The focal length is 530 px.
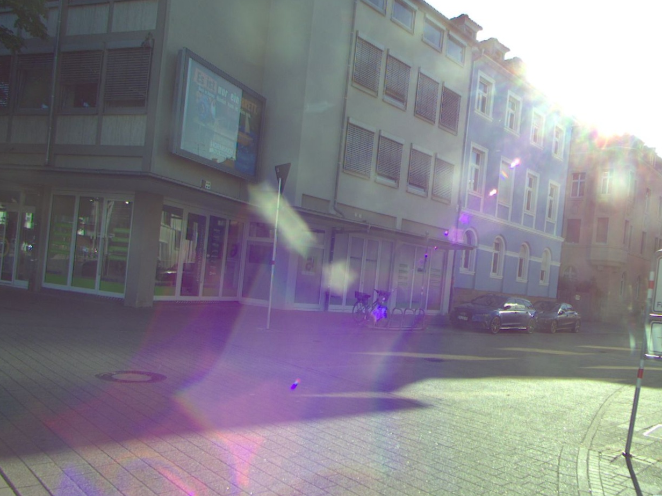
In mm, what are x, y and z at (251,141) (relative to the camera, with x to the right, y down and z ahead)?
(-2537, -3361, 18264)

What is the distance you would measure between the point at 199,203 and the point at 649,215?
40.5 m

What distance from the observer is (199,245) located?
19.8 meters

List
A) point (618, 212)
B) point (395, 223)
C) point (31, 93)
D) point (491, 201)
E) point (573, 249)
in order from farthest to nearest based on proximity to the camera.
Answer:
point (573, 249) → point (618, 212) → point (491, 201) → point (395, 223) → point (31, 93)

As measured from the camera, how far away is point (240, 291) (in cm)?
1906

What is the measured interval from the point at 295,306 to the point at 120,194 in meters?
6.33

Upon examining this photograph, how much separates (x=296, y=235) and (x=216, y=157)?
11.5 feet

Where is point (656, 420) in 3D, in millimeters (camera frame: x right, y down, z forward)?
(4671, 2373, 6976)

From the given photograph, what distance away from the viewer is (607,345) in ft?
67.1

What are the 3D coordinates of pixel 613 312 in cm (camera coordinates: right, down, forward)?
(2171, 472, 3813)

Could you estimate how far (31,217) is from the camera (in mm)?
17529

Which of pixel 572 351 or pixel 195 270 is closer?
pixel 572 351

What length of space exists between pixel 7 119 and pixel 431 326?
14.9 meters

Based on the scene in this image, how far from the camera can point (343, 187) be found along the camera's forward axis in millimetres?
19751

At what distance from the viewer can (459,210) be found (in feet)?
80.2

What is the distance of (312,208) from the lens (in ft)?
62.2

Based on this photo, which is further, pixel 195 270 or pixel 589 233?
pixel 589 233

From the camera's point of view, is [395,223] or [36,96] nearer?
[36,96]

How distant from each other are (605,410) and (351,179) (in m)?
13.9

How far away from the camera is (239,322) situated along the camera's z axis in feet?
46.8

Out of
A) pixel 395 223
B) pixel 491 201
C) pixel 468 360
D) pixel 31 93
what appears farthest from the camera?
pixel 491 201

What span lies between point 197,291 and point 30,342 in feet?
36.2

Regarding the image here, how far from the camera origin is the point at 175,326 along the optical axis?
40.9 feet
